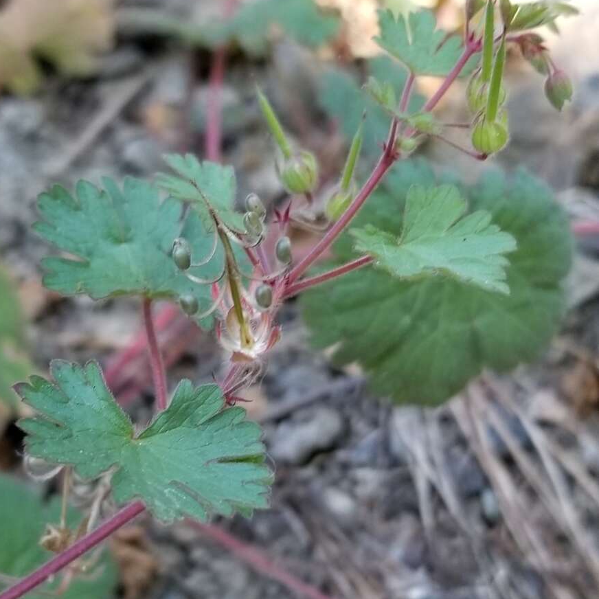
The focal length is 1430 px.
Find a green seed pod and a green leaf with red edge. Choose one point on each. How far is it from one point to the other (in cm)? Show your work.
Green seed pod: at (488, 40), depth ≈ 15.5 cm
Green leaf with red edge: at (440, 307), depth ≈ 20.0 cm
Offset across the image ≈ 2.8 cm
Depth offset = 20.0 − 15.5 = 4.5 cm
Total distance = √(offset across the image² + depth offset²) = √(2.8² + 4.5²) = 5.3 cm
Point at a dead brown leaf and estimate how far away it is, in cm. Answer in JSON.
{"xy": [48, 16], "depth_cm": 30.4}
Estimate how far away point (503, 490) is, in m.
0.227
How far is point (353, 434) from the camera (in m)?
0.240
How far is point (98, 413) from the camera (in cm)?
15.7
